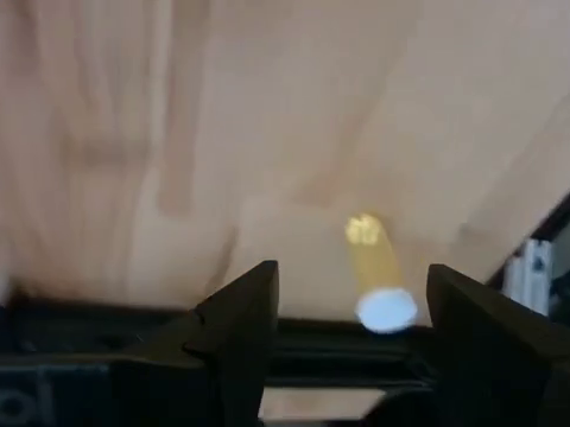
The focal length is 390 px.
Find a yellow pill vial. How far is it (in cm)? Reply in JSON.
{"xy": [387, 308], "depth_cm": 18.3}
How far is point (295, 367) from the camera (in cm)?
28.8
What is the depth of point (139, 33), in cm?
14.1
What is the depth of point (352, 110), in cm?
17.6
